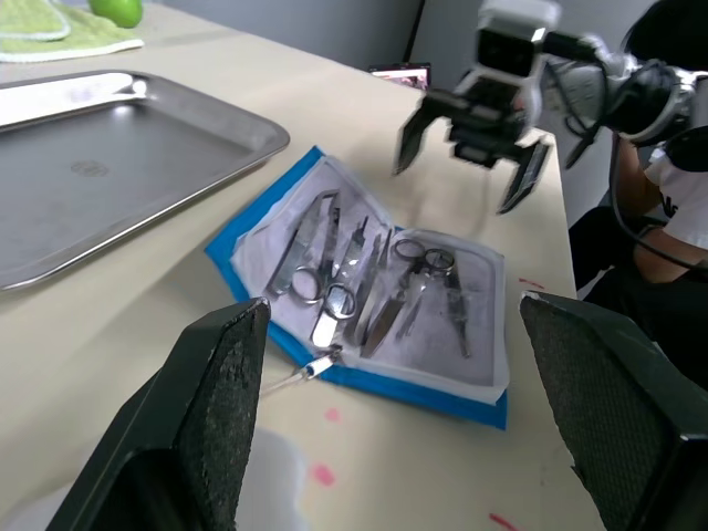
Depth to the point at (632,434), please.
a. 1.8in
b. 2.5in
b
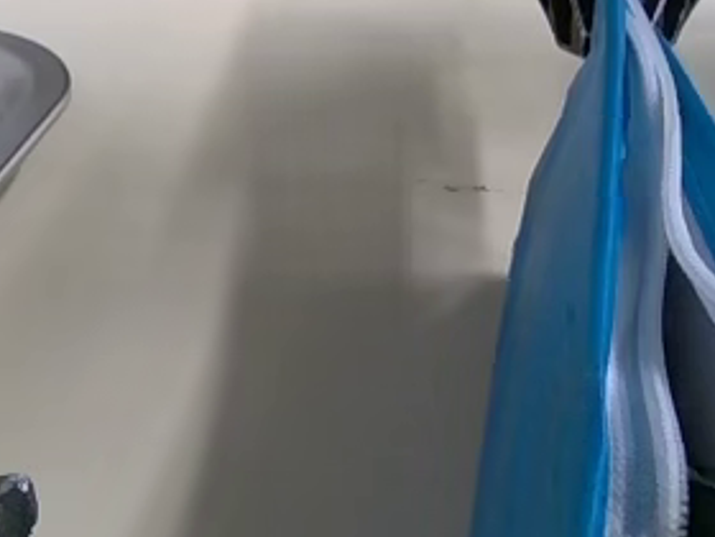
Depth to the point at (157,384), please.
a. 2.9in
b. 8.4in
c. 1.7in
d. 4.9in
b
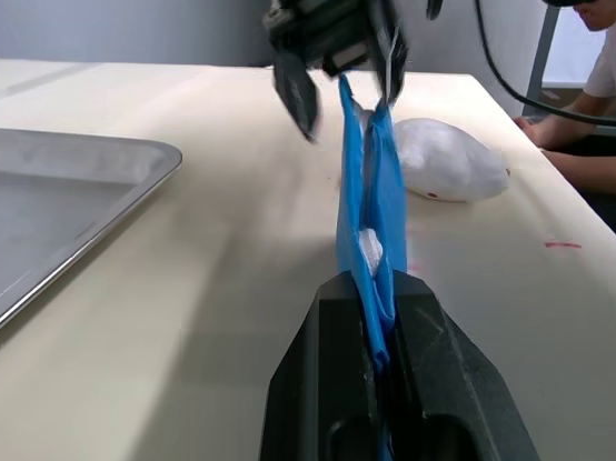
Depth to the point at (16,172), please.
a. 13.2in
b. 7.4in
a
